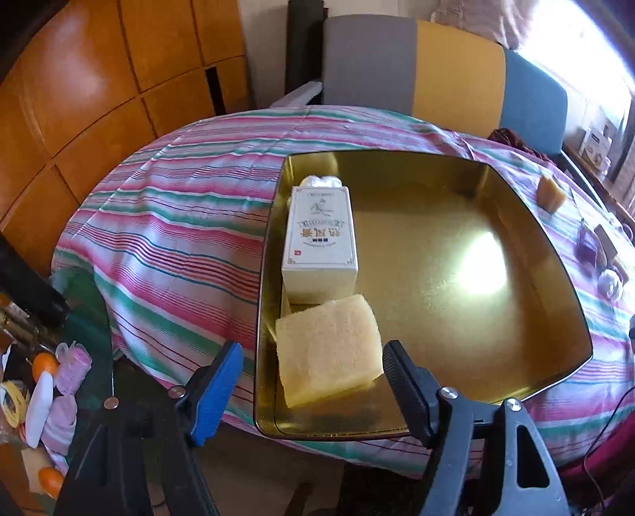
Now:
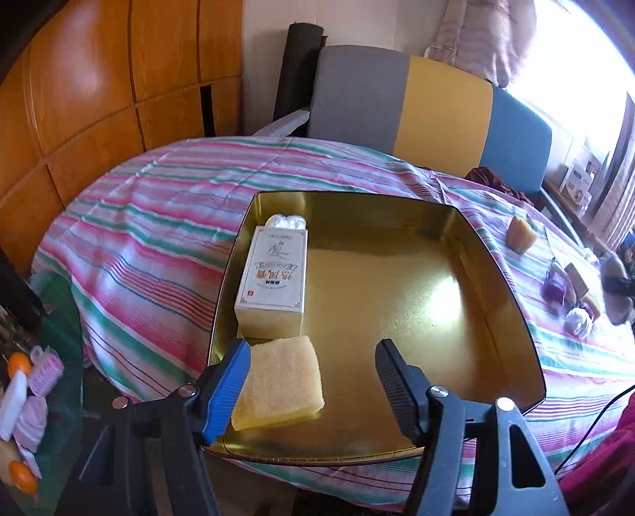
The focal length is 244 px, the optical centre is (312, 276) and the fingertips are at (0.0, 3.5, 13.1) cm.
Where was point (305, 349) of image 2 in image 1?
[361, 308]
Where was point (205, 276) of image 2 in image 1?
[239, 246]
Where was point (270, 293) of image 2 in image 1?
[319, 251]
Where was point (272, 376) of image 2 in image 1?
[327, 342]
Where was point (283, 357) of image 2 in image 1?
[338, 319]
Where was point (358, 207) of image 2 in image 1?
[391, 165]
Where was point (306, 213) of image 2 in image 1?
[340, 174]
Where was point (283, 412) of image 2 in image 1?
[342, 381]
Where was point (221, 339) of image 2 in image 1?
[267, 307]
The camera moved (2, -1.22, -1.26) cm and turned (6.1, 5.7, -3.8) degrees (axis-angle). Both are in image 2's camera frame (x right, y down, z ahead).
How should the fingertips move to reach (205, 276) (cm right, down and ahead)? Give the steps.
Match in image 1: (239, 246)
Lens distortion: too large to triangulate
Depth by eye: about 25.3 cm
Right of the camera: about -11.9 cm
Down from the camera: about 0.1 cm
From the fingertips = (right, down, depth) - fingertips = (-11.9, 0.1, 25.3) - (0.0, 3.5, 13.1) = (-11.9, -3.4, 12.2) cm
Between the fingers? no
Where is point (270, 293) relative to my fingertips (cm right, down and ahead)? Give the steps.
Match in image 1: (319, 251)
Lens distortion: small
Corrected for the turn = (319, 251) rotated by (-6.1, -5.7, 3.8) degrees = (295, 277)
Parallax in x = 295 - 270 = 25 px
Pixels from centre = 295 - 312 = -17 px
Depth = (focal length * move right - pixels from centre * move ahead) / parallax = (244 * 2 - (-17) * (-1.26)) / 25 = (488 - 21.42) / 25 = 466.58 / 25 = 18.7 cm
Right of the camera = (x - centre x) * depth / focal length = (270 - 312) * 18.7 / 244 = -3.2 cm
Down from the camera = (y - centre y) * depth / focal length = (293 - 276) * 18.7 / 244 = 1.3 cm
From the fingertips = (right, down, depth) - fingertips = (-3.2, 1.3, 18.7) - (0.0, 3.5, 13.1) = (-3.2, -2.2, 5.6) cm
Between the fingers? no
